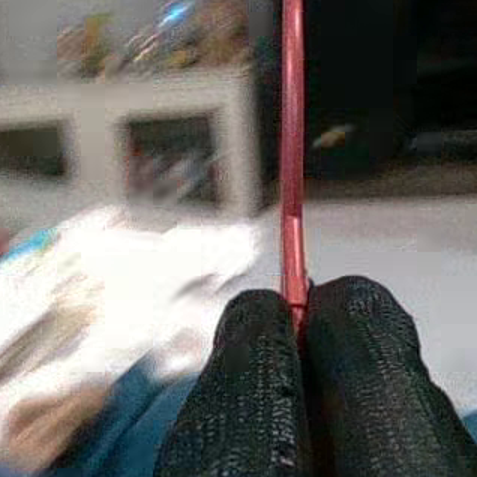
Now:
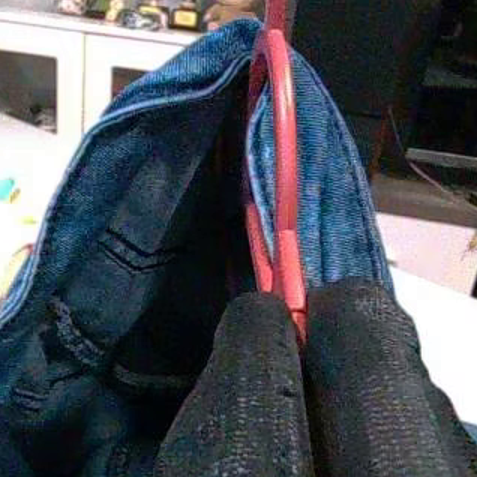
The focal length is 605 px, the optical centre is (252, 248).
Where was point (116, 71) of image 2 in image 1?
[120, 122]
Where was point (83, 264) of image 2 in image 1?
moved
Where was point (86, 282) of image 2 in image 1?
moved
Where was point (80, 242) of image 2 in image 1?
moved
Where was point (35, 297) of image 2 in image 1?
moved
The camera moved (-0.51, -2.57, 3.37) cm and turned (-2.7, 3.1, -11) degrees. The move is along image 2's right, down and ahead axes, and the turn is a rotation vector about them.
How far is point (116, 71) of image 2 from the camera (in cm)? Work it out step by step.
Match in image 1: (120, 122)
Lens distortion: small
Corrected for the turn = (120, 122) rotated by (2.7, -3.1, 11) degrees = (114, 64)
Parallax in y = 64 - 71 = -7 px, too small to triangulate
Depth ≈ 135.5 cm
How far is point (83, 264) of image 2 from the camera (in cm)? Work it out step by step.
Match in image 1: it moved, so can't triangulate
Depth ≈ 19.6 cm
